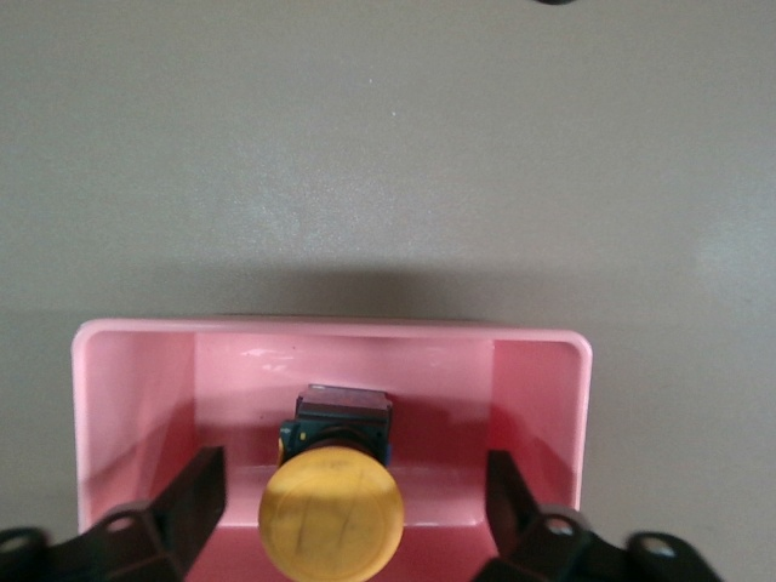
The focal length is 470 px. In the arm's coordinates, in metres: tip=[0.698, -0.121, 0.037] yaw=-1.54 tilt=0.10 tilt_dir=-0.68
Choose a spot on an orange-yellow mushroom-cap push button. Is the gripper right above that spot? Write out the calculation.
Orange-yellow mushroom-cap push button: at (330, 523)
Going straight down, the gripper lands at: (360, 463)
Offset right in the picture ≈ -0.008 m
Offset up in the picture ≈ 0.001 m
Picture right, in the arm's axes = (cos(yaw), sin(yaw)) = (cos(-1.54), sin(-1.54)) = (0.031, -1.000)
Picture up, in the arm's axes = (-sin(yaw), cos(yaw)) = (1.000, 0.031)
Move = offset right · picture right + offset up · picture up = -0.008 · (0.031, -1.000) + 0.001 · (1.000, 0.031) = (0.001, 0.008) m
New position = tip + move = (0.698, -0.121) + (0.001, 0.008) = (0.699, -0.113) m
Length of the move = √(0.001² + 0.008²) = 0.008 m
Lined up (within 0.02 m)? 0.008 < 0.02, so yes
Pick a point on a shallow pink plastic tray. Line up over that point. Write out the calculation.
Shallow pink plastic tray: at (534, 388)
Going straight down, the gripper lands at: (360, 463)
Offset right in the picture ≈ 0.062 m
Offset up in the picture ≈ 0.025 m
Picture right, in the arm's axes = (cos(yaw), sin(yaw)) = (cos(-1.54), sin(-1.54)) = (0.031, -1.000)
Picture up, in the arm's axes = (-sin(yaw), cos(yaw)) = (1.000, 0.031)
Move = offset right · picture right + offset up · picture up = 0.062 · (0.031, -1.000) + 0.025 · (1.000, 0.031) = (0.027, -0.061) m
New position = tip + move = (0.698, -0.121) + (0.027, -0.061) = (0.725, -0.182) m
Length of the move = √(0.027² + (-0.061)²) = 0.067 m
Lined up before the move (within 0.02 m)? 0.067 ≥ 0.02, so no
